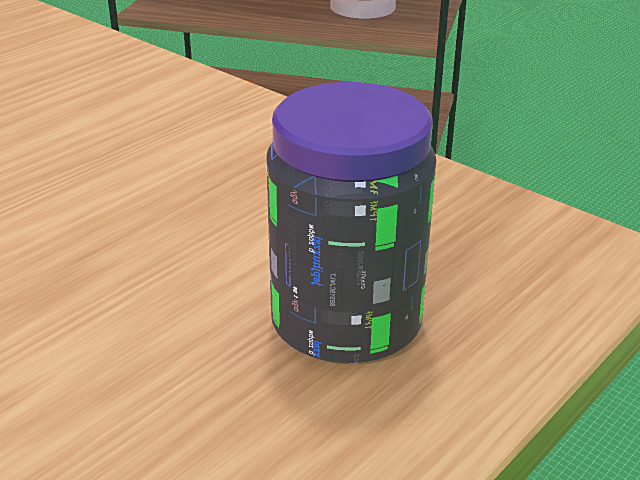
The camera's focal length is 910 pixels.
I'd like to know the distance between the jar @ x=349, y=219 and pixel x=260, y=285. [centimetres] 11.3cm
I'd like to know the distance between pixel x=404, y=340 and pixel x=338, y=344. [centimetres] 3.3cm
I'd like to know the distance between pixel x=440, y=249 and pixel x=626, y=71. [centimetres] 198.4cm
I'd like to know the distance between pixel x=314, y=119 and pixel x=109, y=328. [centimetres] 14.8cm
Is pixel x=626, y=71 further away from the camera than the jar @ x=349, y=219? yep
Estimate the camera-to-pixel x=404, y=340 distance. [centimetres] 41.1cm
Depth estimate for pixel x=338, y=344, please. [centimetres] 39.9cm
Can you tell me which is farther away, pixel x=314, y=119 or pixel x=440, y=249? pixel x=440, y=249
